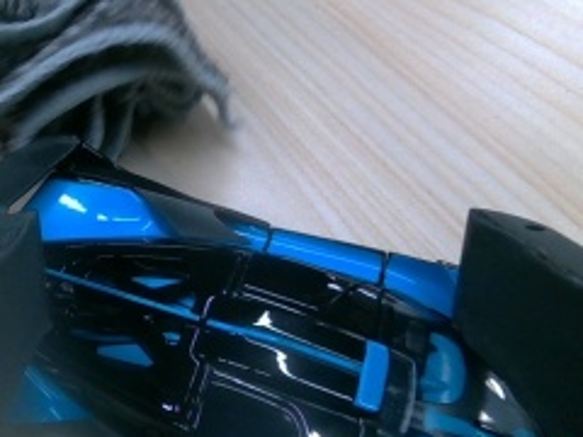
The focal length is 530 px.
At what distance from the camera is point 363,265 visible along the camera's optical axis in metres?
0.109

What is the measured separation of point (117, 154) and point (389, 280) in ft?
0.291

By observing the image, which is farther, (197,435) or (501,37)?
(501,37)

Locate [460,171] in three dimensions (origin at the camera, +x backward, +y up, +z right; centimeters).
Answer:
(-15.8, 1.3, 4.6)

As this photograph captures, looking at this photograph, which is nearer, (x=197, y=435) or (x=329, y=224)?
(x=197, y=435)

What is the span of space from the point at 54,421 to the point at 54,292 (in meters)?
0.023

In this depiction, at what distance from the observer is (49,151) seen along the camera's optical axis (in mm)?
112

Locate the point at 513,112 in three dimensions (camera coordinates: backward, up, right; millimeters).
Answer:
(-172, 32, 66)

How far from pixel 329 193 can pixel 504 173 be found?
0.161 ft

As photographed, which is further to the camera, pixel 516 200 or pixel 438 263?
pixel 516 200

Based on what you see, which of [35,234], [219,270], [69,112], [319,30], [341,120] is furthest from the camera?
[319,30]

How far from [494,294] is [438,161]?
8.0 centimetres

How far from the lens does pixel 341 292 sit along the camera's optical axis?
0.325 feet

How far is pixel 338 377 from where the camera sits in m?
0.088

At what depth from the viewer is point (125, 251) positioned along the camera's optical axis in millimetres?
103

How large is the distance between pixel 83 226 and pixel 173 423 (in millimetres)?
46

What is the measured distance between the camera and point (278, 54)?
0.183m

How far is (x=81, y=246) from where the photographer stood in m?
0.105

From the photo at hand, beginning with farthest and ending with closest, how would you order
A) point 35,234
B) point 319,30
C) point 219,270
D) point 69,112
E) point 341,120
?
point 319,30 > point 341,120 > point 69,112 > point 219,270 > point 35,234

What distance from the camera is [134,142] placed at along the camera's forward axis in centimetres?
15.8

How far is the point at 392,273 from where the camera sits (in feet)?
0.355

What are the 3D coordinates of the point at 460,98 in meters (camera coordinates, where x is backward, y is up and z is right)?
(-0.174, 0.037, 0.051)

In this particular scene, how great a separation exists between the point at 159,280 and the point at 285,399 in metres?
0.032
